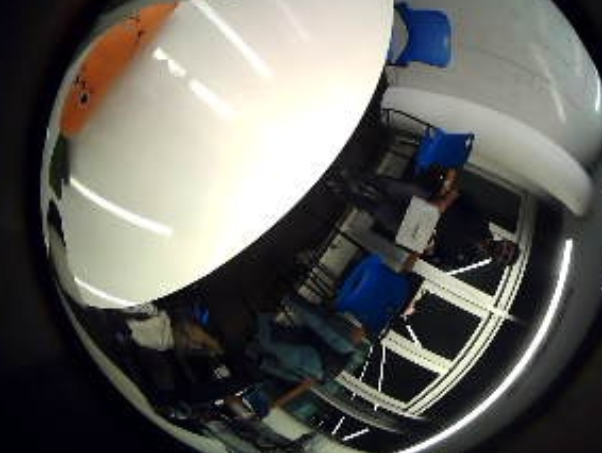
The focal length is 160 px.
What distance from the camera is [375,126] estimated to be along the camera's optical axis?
1606 mm

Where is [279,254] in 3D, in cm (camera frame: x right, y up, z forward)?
(-21.9, -28.4, 165.3)

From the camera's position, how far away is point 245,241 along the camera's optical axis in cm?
26.9

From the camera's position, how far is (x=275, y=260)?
165.9 cm

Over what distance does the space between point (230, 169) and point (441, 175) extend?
269.8 cm

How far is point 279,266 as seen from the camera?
5.769 feet

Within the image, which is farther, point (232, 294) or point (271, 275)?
point (271, 275)

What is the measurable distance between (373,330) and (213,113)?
1275 millimetres

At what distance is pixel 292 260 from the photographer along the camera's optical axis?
186.1 cm

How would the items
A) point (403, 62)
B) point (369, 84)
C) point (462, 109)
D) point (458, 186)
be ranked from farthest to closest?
point (458, 186)
point (462, 109)
point (403, 62)
point (369, 84)

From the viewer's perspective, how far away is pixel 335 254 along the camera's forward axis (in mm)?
2263

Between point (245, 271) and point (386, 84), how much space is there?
2.596 metres

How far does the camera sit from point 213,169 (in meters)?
0.178

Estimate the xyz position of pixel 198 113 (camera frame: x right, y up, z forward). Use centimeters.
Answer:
(-11.9, 11.3, 13.1)

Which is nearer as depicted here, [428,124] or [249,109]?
[249,109]

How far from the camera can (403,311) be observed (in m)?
1.115

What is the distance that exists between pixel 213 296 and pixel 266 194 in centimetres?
147.7

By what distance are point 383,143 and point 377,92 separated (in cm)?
86.7

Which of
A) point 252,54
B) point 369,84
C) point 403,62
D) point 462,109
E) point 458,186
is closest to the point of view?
point 252,54

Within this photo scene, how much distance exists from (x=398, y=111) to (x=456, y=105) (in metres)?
0.601

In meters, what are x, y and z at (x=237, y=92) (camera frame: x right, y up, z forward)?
(-0.082, 0.147, 0.138)

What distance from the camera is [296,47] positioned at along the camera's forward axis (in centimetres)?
12.8

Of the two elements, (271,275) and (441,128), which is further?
(271,275)
